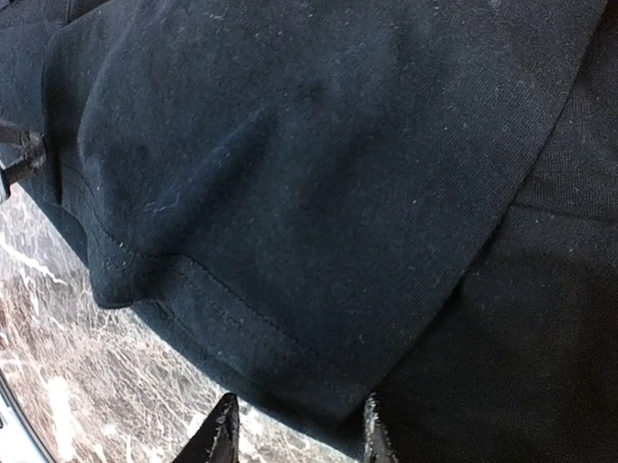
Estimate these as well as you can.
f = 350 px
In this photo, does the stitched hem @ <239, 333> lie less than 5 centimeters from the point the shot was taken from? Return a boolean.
False
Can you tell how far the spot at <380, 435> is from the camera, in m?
0.072 meters
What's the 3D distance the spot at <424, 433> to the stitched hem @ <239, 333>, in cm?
6.0 centimeters
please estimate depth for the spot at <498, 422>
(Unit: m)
0.074 meters
